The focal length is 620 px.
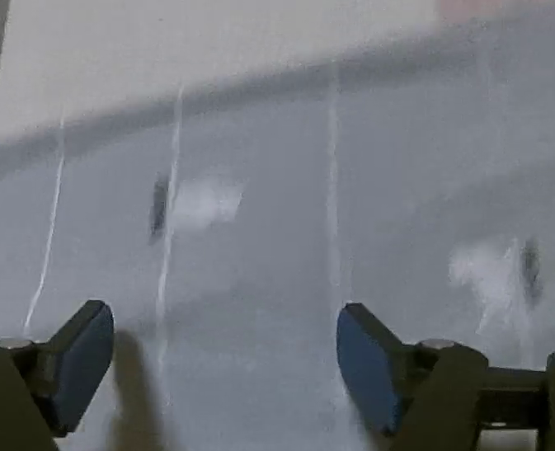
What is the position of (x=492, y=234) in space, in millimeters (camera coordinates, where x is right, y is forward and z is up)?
(64, 175, -3)

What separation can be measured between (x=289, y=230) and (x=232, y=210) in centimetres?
1.8

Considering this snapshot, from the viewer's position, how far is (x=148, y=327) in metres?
0.174

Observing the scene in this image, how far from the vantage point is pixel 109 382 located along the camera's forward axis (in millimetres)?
169

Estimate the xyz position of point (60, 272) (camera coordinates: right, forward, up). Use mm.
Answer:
(-67, 183, -15)

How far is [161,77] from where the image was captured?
0.205 metres

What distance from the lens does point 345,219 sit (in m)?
0.180

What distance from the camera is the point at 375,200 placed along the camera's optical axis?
182 mm

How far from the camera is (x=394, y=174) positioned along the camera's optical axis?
7.25 inches

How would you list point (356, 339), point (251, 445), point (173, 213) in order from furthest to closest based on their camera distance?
1. point (173, 213)
2. point (251, 445)
3. point (356, 339)

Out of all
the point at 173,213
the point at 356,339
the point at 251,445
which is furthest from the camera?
the point at 173,213

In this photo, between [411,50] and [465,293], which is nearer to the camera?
[465,293]

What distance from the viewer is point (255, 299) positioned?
174 millimetres

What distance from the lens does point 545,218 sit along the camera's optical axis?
0.175 meters

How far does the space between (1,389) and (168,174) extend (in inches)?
4.52

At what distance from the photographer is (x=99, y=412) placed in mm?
166

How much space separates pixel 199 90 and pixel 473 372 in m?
0.140

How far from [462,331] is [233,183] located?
3.20 inches

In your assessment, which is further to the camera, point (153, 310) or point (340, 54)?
point (340, 54)

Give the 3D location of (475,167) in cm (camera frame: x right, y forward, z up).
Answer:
(6.1, 18.3, 1.7)

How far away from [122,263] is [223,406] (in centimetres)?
5.3

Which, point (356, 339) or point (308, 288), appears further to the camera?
point (308, 288)
